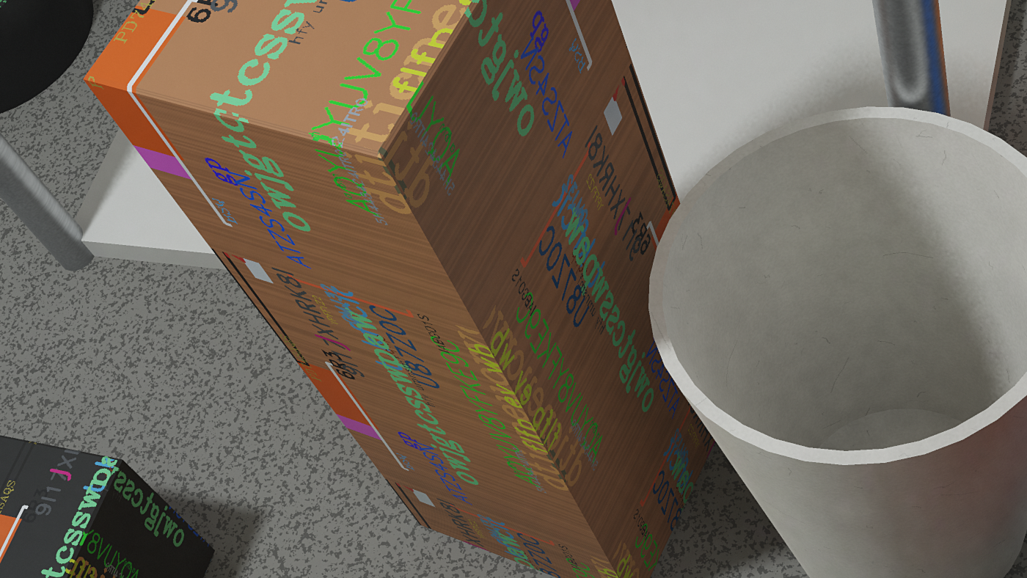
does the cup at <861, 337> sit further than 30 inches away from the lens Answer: No.
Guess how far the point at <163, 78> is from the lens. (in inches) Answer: 12.0 inches.
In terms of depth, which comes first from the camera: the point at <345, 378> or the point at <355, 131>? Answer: The point at <355, 131>.
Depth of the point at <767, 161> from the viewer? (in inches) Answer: 14.5 inches.
